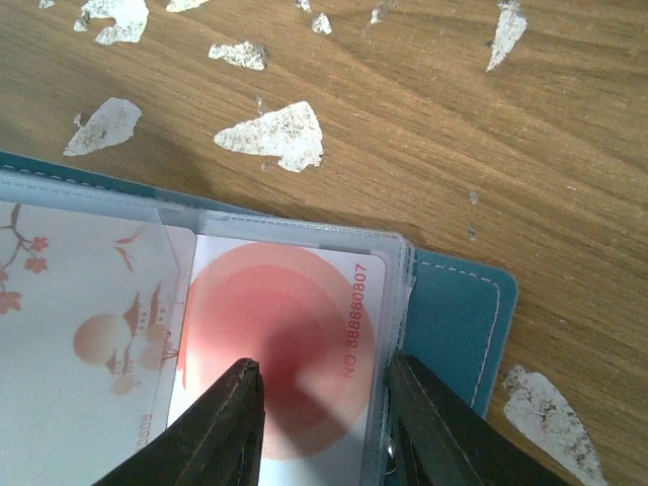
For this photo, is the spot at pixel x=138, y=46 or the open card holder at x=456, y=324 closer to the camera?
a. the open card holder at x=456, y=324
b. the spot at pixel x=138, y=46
a.
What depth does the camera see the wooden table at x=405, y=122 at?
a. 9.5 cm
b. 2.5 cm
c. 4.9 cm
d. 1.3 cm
a.
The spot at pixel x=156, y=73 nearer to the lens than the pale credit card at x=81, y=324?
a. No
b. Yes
a.
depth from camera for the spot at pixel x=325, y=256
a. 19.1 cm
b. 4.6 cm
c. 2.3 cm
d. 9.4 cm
d.
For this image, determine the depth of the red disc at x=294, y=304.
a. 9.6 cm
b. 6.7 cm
a.
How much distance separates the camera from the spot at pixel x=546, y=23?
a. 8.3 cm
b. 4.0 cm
a.
